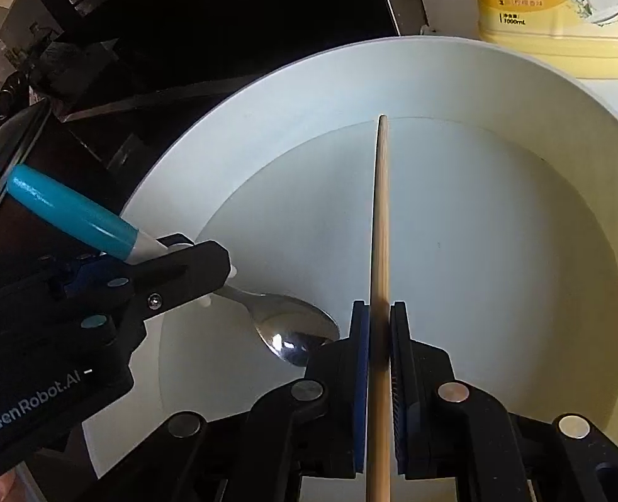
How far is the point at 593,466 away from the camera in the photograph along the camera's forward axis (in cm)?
4.6

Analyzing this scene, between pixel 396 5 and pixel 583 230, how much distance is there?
0.22 metres

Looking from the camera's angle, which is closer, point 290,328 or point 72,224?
point 72,224

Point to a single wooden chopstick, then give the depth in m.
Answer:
(382, 207), 0.157 m

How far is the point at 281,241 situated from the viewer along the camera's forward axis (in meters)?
0.23

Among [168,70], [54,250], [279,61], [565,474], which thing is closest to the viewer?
[565,474]

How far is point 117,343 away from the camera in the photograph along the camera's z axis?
0.268ft

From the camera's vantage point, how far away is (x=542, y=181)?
0.566 ft

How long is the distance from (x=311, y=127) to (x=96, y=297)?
0.631ft

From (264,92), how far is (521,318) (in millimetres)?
197

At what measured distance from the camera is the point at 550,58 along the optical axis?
0.686ft

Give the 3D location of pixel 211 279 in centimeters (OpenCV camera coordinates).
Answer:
(-3.7, 1.1, 14.4)

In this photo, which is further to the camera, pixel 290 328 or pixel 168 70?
pixel 168 70

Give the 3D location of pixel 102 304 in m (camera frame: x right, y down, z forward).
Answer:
(-0.059, 0.015, 0.097)

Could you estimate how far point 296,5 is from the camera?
278 mm

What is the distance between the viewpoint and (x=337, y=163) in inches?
9.40

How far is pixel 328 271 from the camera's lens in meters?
0.20

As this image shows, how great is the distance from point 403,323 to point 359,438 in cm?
4.2

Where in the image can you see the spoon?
(292, 327)
